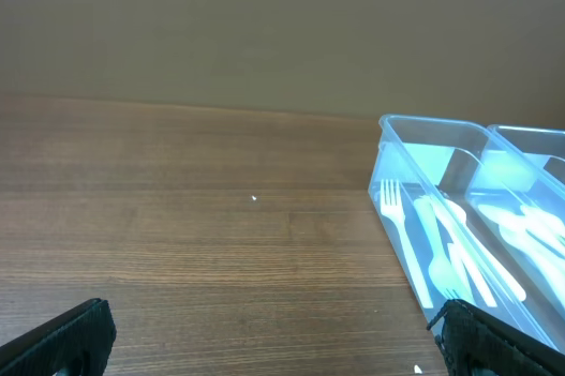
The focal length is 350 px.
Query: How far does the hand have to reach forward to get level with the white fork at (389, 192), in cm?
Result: 28.7 cm
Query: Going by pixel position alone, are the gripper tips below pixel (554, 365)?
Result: no
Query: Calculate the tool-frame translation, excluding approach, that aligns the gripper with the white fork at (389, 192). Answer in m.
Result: right by 0.126 m / down by 0.101 m
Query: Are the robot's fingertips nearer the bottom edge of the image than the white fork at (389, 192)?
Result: yes
